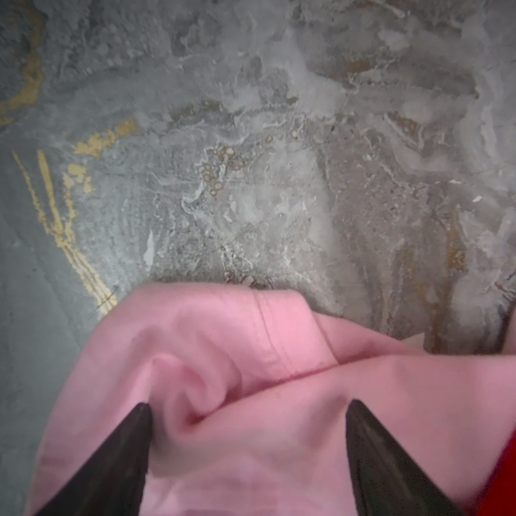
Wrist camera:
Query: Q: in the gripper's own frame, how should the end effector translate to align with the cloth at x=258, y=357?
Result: Right: 0.2 inches, then up: 0.5 inches.
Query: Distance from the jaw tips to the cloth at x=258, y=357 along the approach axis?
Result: Around 0.5 inches.
